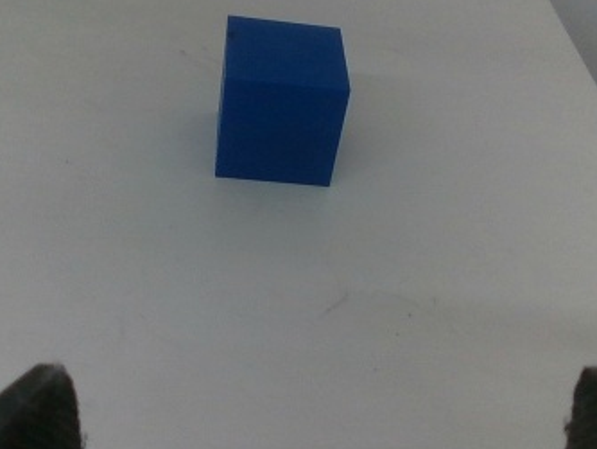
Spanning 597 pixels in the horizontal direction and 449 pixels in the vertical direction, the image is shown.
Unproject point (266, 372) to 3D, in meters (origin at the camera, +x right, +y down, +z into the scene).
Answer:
(-0.011, 0.050, 0.276)

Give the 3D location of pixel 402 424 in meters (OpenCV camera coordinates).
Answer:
(0.034, 0.066, 0.270)

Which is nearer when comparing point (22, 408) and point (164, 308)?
point (22, 408)

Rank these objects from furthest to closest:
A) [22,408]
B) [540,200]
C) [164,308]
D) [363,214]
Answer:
[540,200] > [363,214] > [164,308] > [22,408]

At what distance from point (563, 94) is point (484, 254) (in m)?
0.16

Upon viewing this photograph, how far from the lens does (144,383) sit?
0.26m

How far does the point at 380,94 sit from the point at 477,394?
189mm

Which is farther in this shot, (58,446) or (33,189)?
(33,189)

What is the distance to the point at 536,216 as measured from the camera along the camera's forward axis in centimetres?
36.9

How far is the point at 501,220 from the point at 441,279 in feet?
0.18

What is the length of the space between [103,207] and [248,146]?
6.3cm

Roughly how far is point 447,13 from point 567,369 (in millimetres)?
281

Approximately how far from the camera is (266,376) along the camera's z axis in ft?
0.90

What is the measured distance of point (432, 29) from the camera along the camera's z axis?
0.49 meters

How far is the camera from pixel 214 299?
0.30 m

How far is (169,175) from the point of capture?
1.129 feet

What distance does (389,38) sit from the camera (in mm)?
472

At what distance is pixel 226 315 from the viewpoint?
29.2cm

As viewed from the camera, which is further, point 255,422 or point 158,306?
point 158,306

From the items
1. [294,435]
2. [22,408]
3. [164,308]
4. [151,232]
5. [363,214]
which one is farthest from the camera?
[363,214]

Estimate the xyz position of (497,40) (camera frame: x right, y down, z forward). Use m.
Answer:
(0.122, -0.113, 0.498)

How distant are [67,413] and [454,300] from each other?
22.8cm

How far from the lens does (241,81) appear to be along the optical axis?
1.018 ft
